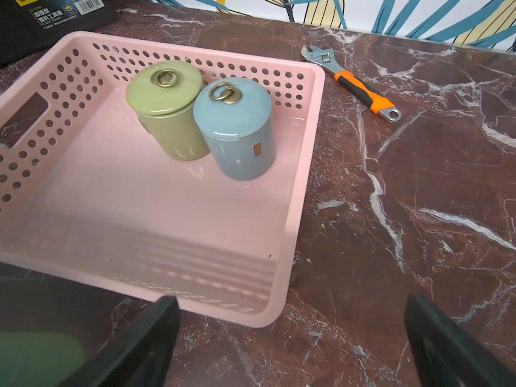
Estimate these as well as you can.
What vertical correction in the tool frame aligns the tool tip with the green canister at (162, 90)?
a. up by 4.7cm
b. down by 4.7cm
a. up by 4.7cm
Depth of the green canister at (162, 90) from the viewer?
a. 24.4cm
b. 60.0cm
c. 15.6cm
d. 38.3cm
a. 24.4cm
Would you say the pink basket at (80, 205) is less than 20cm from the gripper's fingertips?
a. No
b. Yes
a. No
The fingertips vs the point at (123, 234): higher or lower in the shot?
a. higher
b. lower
b. lower
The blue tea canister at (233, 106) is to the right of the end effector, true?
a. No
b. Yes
a. No
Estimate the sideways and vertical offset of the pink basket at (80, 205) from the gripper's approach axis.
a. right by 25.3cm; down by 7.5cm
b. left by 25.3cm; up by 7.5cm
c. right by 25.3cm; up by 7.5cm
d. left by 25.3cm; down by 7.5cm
d. left by 25.3cm; down by 7.5cm
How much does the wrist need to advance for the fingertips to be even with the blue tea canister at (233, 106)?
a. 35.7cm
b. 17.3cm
b. 17.3cm
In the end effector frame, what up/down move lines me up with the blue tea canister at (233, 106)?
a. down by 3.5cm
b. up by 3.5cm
b. up by 3.5cm
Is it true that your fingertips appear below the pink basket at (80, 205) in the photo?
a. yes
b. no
a. yes
